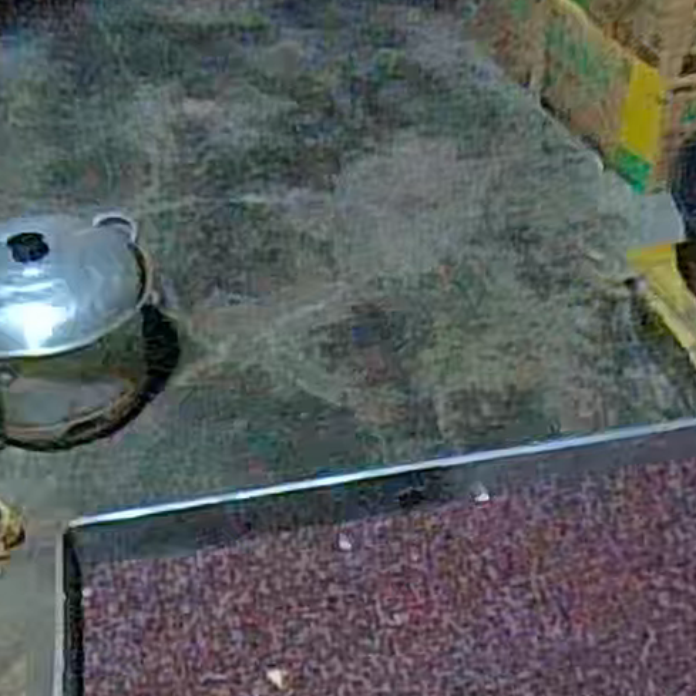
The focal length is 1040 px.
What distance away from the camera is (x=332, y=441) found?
1285mm

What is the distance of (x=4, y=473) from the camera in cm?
123.1

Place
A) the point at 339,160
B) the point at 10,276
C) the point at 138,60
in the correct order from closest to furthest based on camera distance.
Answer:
the point at 10,276 → the point at 339,160 → the point at 138,60

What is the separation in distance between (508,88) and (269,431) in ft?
2.995

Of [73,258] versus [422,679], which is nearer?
[422,679]

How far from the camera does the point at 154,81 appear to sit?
208.2 centimetres

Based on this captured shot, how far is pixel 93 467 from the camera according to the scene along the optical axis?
125.3 cm

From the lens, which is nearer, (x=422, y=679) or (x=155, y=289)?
(x=422, y=679)

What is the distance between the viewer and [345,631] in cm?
60.9

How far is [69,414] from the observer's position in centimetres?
127.3

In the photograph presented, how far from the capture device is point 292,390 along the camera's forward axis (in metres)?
1.365

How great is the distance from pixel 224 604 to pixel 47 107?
156.0cm

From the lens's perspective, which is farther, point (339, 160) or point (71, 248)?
point (339, 160)

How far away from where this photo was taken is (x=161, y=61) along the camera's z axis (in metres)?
2.151

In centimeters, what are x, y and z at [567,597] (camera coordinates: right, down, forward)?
(13.3, 15.2, 62.9)

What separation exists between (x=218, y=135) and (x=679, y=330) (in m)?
0.902

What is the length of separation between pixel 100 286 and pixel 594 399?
0.624m

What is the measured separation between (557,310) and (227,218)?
1.752ft

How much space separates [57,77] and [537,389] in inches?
48.84

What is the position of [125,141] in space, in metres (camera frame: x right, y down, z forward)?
(-0.396, -0.365, 1.887)

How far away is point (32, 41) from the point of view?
86.76 inches

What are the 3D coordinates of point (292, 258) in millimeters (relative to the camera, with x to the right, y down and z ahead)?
(-83, -131, 1561)

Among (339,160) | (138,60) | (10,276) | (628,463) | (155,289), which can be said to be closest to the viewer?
(628,463)
